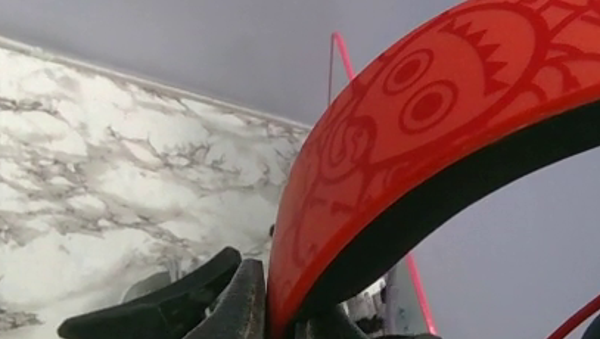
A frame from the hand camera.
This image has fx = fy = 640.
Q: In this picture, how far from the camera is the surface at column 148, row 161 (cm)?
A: 80.8 centimetres
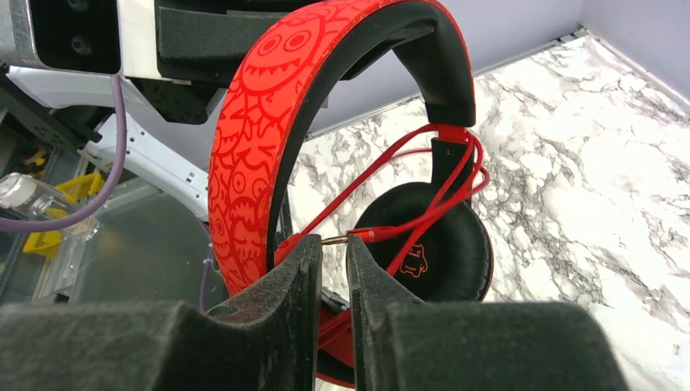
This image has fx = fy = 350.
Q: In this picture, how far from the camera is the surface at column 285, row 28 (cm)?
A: 11.6 centimetres
